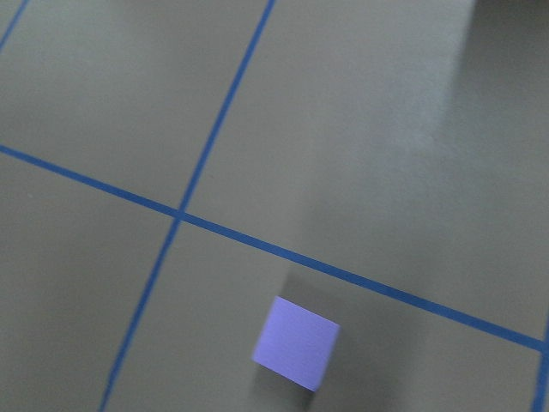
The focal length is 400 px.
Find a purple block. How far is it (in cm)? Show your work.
Position in the image: (294, 347)
Endpoints: (264, 329), (328, 358)
Size in the image = √((328 − 264)² + (358 − 329)²) = 70 px
Physical size ≈ 6.2 cm
Distance from the camera = focal length × physical size ÷ size in the image = 400 × 6.2 ÷ 70 = 35.4 cm
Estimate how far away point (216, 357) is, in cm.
42.0
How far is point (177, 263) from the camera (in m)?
0.457
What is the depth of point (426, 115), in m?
0.447
